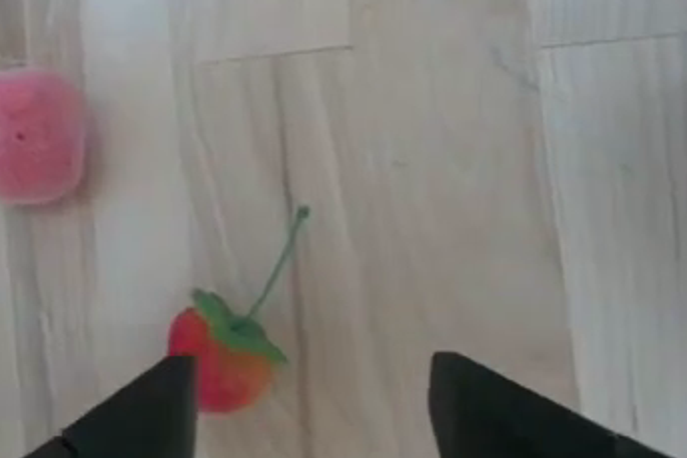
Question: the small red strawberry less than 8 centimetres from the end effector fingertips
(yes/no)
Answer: Yes.

